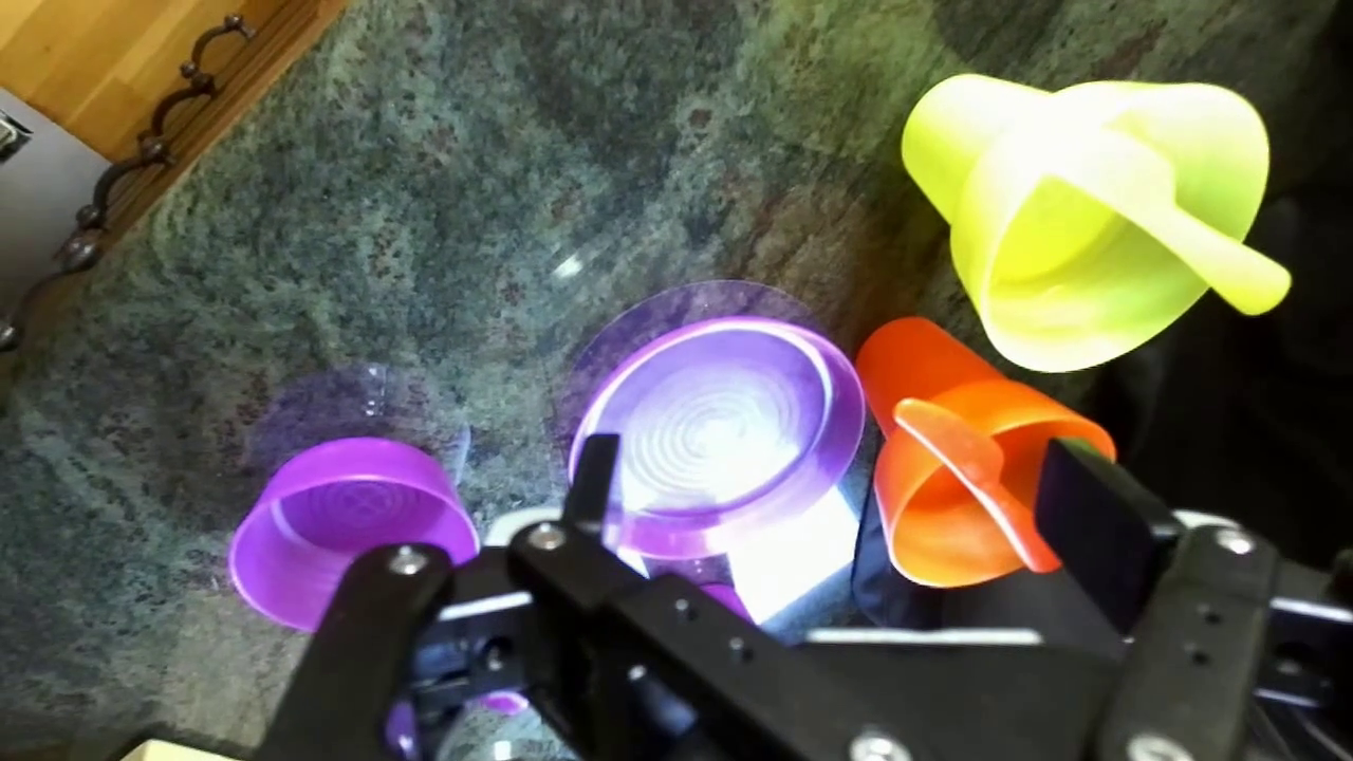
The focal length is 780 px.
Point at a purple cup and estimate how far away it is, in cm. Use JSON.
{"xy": [331, 503], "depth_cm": 43.2}
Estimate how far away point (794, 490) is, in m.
0.529
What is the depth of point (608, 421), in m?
0.452
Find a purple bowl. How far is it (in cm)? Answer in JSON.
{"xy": [730, 405], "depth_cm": 47.1}
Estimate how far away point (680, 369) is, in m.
0.443
